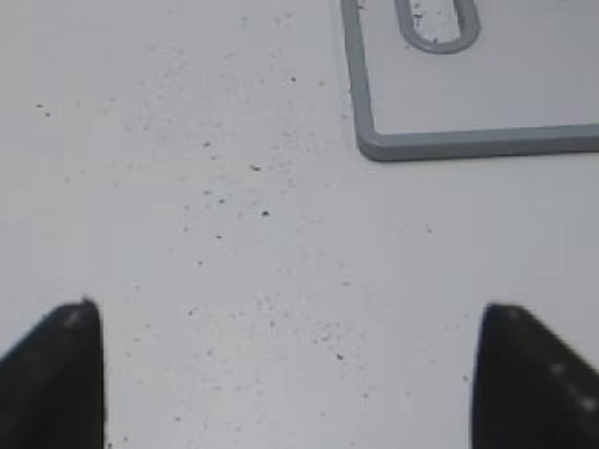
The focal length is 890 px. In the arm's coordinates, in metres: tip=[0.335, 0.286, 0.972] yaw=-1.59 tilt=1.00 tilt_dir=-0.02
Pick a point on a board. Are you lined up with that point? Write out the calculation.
Board: pixel (559, 139)
Going straight down, the gripper lands: below the picture
Error right in the picture ≈ 0.126 m
Error up in the picture ≈ 0.194 m
Picture right, in the arm's axes = (cos(yaw), sin(yaw)) = (cos(-1.59), sin(-1.59)) = (-0.019, -1.000)
Picture up, in the arm's axes = (-sin(yaw), cos(yaw)) = (1.000, -0.019)
Move = error right × picture right + error up × picture up = 0.126 × (-0.019, -1.000) + 0.194 × (1.000, -0.019) = (0.192, -0.130) m
Target = tip + move = (0.335, 0.286) + (0.192, -0.130) = (0.527, 0.156) m
Distance to move = √(0.192² + (-0.130)²) = 0.232 m
Lined up (within 0.02 m)? 0.232 ≥ 0.02, so no
